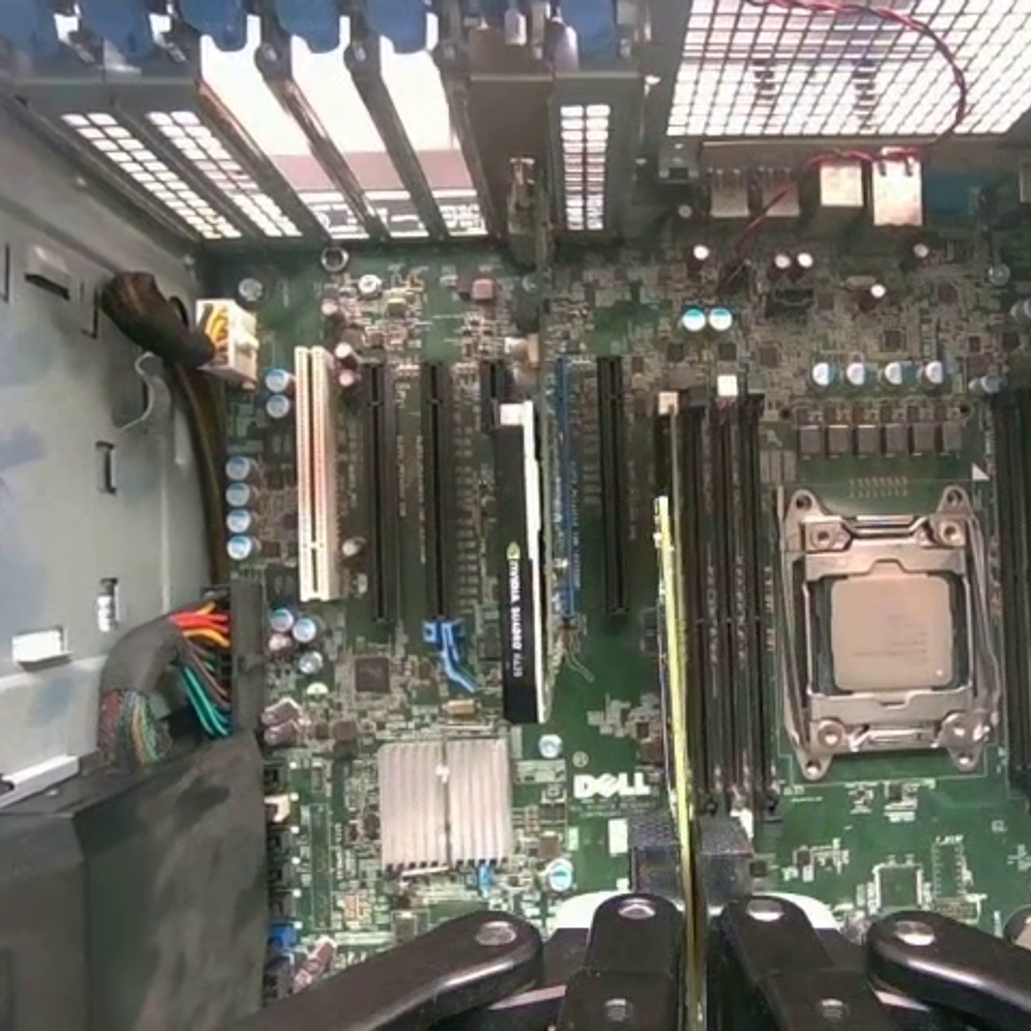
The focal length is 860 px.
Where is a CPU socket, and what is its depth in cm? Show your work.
Position in the image: (888, 660)
Opposite edges: (879, 516), (893, 749)
Apparent span = √((893 - 879)² + (749 - 516)²) = 233 px
Physical span ≈ 8.3 cm
Distance from the camera = focal length × physical span / apparent span = 860 × 8.3 / 233 = 30.6 cm
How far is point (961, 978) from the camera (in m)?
0.099
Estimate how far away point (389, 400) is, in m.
0.295
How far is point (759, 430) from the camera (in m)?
0.303
